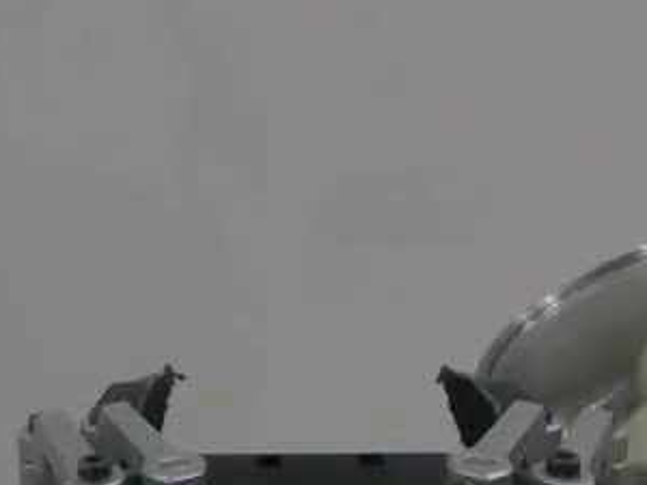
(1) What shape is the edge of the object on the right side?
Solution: Its edge is curved, like part of a circle or oval.
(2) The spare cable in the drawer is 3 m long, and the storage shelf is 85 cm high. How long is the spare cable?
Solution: The spare cable is 3 m long.
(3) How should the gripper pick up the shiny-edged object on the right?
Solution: Move right to line up with it, then grip it gently by its rim.
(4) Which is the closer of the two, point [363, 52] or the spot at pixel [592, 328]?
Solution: spot at pixel [592, 328]
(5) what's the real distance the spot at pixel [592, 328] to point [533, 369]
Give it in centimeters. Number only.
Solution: 5.0
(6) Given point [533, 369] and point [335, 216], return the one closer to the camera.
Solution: point [533, 369]
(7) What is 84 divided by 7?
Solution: 12
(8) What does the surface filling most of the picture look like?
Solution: It is plain grey and mostly smooth, with a few faint darker smudges.
